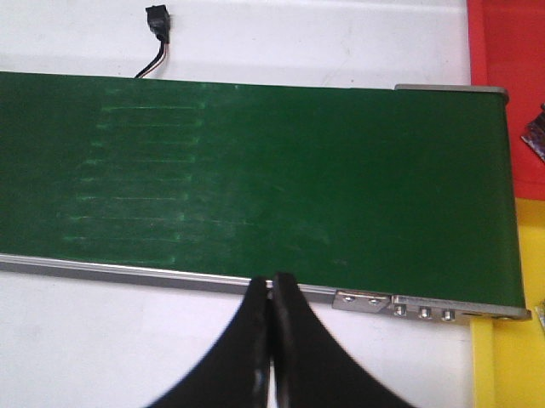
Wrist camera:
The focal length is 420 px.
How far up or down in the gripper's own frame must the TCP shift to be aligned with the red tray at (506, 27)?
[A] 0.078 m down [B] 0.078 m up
B
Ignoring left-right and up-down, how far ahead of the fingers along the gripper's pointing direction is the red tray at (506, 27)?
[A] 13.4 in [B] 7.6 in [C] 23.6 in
A
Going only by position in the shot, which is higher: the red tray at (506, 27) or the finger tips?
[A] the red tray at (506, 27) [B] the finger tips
A
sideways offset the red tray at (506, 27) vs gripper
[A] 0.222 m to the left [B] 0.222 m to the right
B
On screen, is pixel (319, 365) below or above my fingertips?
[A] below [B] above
A
